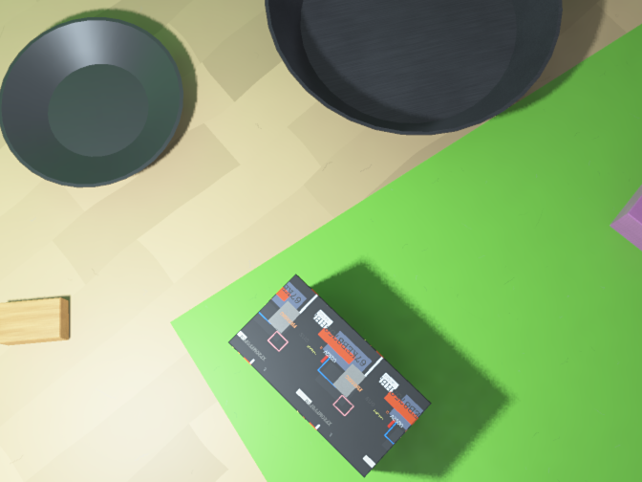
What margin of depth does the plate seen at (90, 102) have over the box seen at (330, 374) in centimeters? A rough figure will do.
12
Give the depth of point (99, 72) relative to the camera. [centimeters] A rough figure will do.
61
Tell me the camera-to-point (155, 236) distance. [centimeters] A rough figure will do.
58
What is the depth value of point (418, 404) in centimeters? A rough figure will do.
48
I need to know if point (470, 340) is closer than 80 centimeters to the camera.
yep
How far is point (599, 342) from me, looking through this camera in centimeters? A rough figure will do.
56
